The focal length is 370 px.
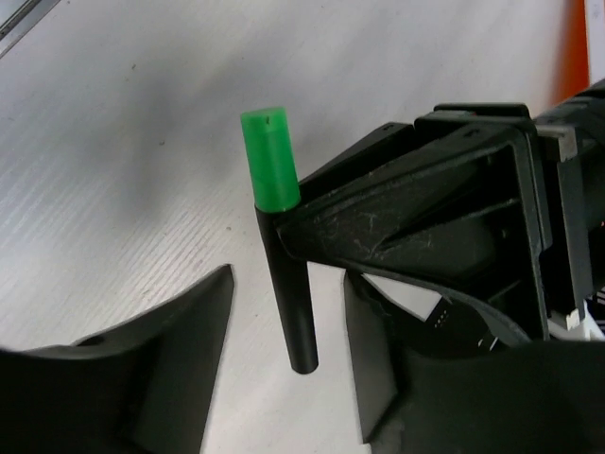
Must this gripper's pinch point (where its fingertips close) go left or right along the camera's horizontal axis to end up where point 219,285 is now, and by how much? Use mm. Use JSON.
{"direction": "left", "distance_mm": 21}

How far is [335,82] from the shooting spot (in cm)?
25.1

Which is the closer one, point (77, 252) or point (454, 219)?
point (454, 219)

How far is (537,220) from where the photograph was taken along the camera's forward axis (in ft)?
0.409

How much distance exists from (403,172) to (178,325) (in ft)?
0.262

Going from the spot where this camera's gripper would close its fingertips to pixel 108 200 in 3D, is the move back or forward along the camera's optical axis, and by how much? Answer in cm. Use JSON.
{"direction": "forward", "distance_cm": 3.8}

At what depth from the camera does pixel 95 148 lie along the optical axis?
177 mm

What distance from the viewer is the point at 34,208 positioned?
169 millimetres

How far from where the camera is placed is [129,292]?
0.207 meters

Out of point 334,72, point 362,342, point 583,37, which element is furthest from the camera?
point 583,37

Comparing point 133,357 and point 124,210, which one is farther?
point 124,210

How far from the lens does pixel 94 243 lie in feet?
0.619

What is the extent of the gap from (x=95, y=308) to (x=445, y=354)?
0.630 ft

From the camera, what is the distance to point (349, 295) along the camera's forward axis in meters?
0.120

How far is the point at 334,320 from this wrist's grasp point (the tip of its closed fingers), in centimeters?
18.3

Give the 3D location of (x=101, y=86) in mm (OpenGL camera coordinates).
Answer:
(-94, 68, -172)

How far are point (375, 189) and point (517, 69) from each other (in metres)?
0.372

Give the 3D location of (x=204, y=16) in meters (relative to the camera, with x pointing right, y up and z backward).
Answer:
(-0.051, 0.112, -0.190)

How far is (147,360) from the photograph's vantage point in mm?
67

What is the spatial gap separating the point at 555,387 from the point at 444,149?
100mm

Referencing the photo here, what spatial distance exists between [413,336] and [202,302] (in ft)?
0.189

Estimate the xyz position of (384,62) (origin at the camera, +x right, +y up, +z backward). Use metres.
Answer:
(0.060, 0.125, -0.272)

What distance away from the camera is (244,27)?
20.4 cm

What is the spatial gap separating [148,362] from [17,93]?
15.2 cm

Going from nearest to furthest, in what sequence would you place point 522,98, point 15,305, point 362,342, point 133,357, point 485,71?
1. point 133,357
2. point 362,342
3. point 15,305
4. point 485,71
5. point 522,98

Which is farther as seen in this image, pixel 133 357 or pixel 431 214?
pixel 431 214

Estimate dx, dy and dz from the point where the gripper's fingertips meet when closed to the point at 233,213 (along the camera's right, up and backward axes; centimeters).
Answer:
(-3.7, 2.9, -8.4)
